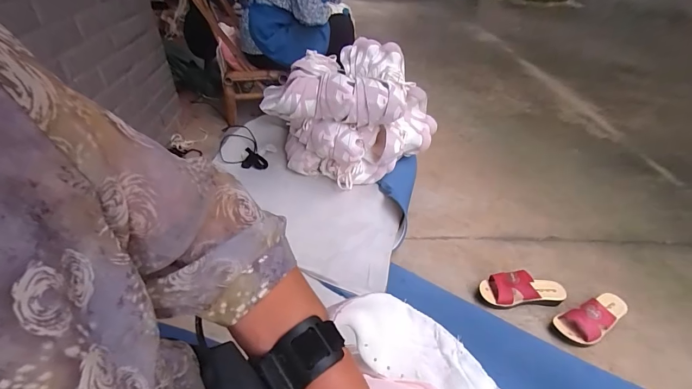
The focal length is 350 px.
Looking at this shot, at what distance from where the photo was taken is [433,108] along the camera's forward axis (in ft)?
5.55

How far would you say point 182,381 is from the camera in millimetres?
309

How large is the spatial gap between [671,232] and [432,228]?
842 mm

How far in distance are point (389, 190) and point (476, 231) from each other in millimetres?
300

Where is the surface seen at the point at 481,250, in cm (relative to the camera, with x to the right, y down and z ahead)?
(40.6, 16.7, 106.2)

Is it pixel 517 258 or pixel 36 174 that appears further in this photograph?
pixel 517 258

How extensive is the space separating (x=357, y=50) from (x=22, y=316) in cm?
125.4

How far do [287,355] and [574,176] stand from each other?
1.56 metres

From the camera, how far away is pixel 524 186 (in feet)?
4.40

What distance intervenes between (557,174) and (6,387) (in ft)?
5.50

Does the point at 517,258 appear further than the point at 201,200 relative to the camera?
Yes

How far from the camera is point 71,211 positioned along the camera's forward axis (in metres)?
0.18

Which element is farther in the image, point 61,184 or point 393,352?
point 393,352

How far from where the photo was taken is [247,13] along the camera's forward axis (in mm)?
1298

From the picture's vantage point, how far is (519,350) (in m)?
0.78

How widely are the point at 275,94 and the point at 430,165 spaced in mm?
650

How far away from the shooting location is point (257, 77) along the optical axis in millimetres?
1412

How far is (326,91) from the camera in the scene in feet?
3.38

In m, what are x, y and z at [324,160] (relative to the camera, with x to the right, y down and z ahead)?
(-0.074, -0.118, 1.226)

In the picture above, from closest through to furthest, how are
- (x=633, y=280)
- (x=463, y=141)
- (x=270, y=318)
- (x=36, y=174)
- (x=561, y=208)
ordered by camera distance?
1. (x=36, y=174)
2. (x=270, y=318)
3. (x=633, y=280)
4. (x=561, y=208)
5. (x=463, y=141)

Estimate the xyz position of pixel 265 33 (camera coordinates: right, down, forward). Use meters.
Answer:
(-0.292, -0.580, 1.281)

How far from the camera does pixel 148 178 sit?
222 mm

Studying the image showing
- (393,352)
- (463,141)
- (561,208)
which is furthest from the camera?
(463,141)
